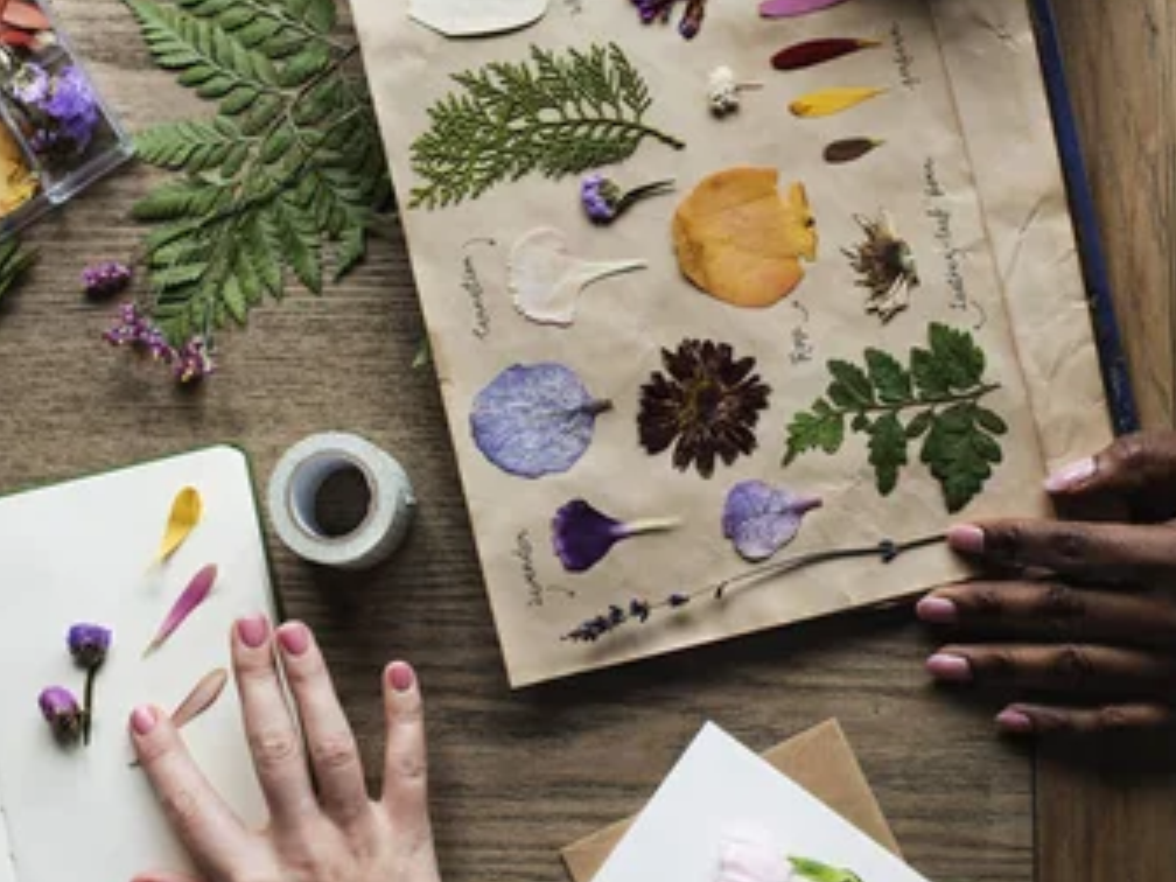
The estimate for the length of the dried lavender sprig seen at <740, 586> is 165 mm.
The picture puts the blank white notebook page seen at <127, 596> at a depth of 1181 mm.
